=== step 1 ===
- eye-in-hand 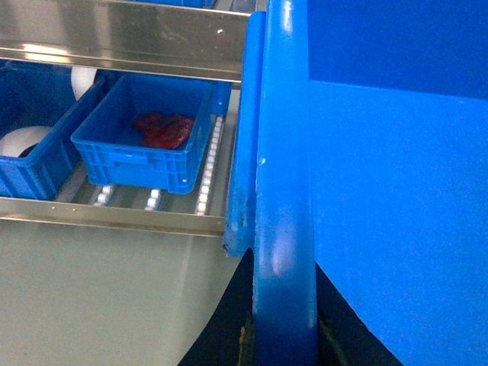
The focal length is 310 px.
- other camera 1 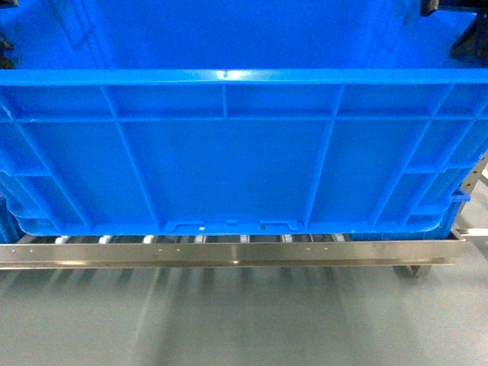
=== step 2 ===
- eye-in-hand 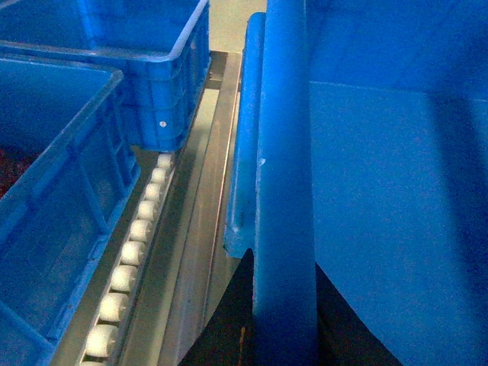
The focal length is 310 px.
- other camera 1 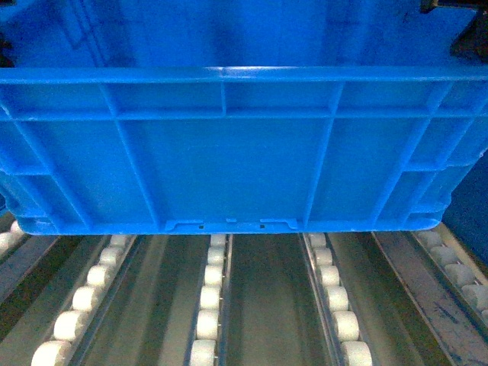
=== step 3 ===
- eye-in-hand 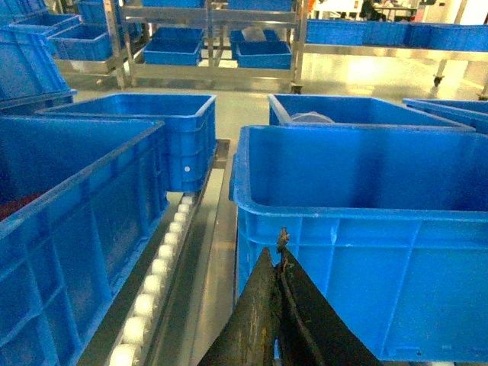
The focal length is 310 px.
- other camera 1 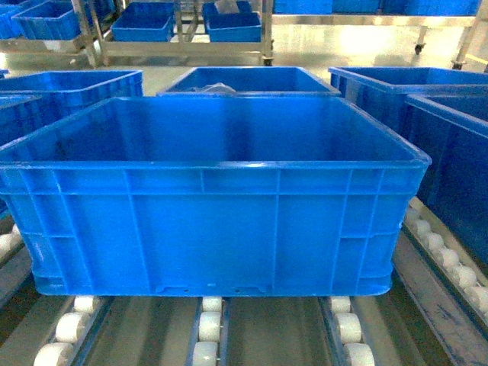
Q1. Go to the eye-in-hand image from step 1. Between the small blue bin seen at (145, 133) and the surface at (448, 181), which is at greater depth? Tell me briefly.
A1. My answer is the small blue bin seen at (145, 133).

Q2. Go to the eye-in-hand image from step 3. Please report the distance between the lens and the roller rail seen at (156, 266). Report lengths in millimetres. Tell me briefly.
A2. Looks like 439mm.

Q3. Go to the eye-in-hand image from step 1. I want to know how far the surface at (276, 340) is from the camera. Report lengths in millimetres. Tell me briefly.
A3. About 67mm.

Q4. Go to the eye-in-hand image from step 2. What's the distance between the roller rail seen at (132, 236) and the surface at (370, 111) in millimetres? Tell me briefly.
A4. About 334mm, straight-line.

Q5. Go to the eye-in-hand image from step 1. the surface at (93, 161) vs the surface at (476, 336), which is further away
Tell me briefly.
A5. That would be the surface at (93, 161).

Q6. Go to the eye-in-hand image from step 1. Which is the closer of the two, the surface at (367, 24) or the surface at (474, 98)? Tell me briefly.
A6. The surface at (367, 24), by the look of it.

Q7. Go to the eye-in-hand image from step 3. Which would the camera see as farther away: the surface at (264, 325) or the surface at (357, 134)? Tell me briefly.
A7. Probably the surface at (357, 134).

